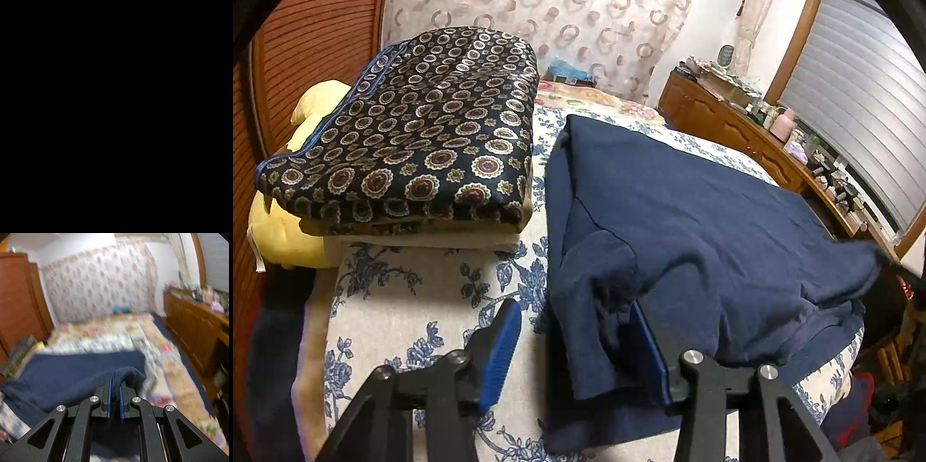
### Let me know the depth of the navy garment located at [75, 372]. Use meters. Leave out the unit.
0.31

### Looking at this photo, is the point at [129, 356] farther from the camera than the point at [151, 384]? Answer yes or no.
No.

### Which of the point at [53, 324] and the point at [37, 413] is at the front, depth-wise?
point at [37, 413]

### Distance of the point at [97, 291] from camera < 1.4 meters? Answer yes or no.
No.

### what depth is the point at [199, 389] at
Use meters. Leave out the unit.
0.41

### How much is the distance from the navy garment located at [75, 372] to the point at [97, 291], in meters? Leave out the unit.
1.96

### Camera-to-point at [71, 333] range, in meters? Leave out the unit.
1.33

